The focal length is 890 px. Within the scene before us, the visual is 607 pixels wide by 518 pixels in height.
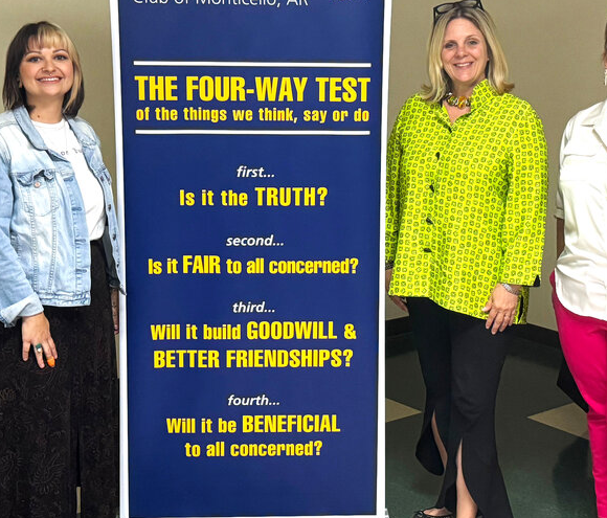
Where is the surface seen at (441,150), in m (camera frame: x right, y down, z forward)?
(0.39, -0.31, 2.48)

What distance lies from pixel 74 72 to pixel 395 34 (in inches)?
97.1

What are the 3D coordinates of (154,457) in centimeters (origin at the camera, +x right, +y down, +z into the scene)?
(-45, 59, 271)

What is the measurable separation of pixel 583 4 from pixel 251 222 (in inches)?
103

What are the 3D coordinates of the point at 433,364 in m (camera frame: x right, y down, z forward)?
(0.39, 0.32, 2.67)

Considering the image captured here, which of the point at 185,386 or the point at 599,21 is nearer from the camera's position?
the point at 185,386

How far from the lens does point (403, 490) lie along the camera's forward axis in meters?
3.12

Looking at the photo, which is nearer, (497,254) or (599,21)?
(497,254)

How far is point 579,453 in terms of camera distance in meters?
3.42

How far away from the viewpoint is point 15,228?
238 cm

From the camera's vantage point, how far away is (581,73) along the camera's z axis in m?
4.40

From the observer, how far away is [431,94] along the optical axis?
2527 mm

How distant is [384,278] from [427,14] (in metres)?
2.49

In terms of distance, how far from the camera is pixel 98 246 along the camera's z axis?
8.37ft

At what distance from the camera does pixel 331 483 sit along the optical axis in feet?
8.97

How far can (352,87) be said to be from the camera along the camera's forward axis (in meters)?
2.52

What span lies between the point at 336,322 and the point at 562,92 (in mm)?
2481

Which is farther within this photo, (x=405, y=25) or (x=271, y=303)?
(x=405, y=25)

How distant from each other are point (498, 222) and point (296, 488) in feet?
3.35

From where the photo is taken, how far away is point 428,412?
2835mm

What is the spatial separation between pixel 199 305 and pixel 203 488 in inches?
22.2
